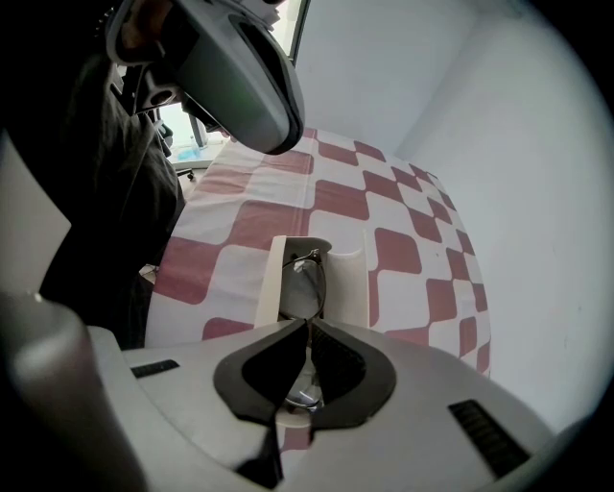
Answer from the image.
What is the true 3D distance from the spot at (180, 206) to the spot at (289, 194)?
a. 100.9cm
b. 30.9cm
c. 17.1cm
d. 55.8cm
c
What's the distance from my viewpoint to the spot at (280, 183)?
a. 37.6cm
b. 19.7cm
b
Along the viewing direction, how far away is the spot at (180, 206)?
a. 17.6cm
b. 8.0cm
a
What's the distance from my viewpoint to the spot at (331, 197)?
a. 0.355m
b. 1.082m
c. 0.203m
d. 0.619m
c
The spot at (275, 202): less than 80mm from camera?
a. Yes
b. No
b
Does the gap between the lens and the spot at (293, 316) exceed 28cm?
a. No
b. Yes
a
